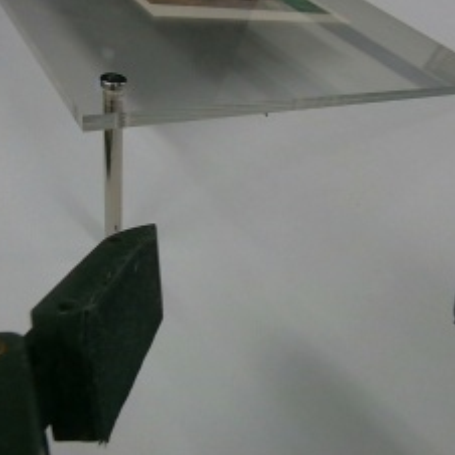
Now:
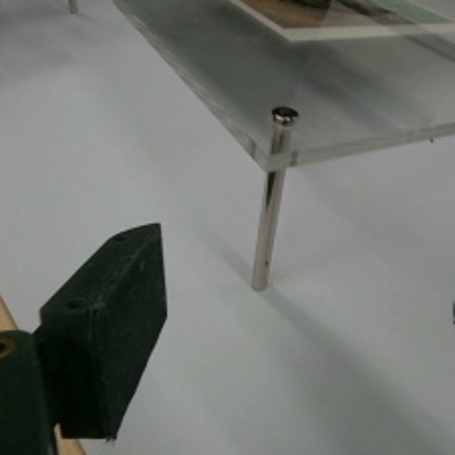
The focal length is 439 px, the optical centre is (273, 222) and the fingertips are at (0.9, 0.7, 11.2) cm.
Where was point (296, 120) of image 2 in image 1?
[124, 86]
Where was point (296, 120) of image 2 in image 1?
[124, 86]
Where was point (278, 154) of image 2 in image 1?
[105, 116]
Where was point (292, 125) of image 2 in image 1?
[120, 91]
